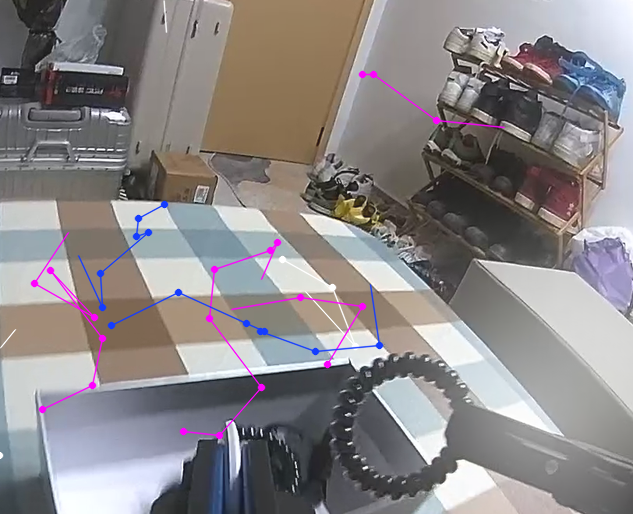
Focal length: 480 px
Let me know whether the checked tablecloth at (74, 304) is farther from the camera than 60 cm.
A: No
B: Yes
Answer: A
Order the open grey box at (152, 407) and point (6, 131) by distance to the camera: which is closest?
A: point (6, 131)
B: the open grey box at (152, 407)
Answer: B
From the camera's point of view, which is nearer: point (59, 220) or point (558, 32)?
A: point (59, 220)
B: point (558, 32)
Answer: A
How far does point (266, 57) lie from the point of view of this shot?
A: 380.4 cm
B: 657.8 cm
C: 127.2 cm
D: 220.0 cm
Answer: D
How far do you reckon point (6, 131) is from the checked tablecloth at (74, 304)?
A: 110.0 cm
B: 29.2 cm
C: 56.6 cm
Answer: A
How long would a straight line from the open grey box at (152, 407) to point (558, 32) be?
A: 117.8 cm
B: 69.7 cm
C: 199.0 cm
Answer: C
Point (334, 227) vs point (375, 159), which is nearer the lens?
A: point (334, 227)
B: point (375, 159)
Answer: A
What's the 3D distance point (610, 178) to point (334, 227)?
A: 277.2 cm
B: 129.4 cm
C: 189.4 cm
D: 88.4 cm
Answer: B
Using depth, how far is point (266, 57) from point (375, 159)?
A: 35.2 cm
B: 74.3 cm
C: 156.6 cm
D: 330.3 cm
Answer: B
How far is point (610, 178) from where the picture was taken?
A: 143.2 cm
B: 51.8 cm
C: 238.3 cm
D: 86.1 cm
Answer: A
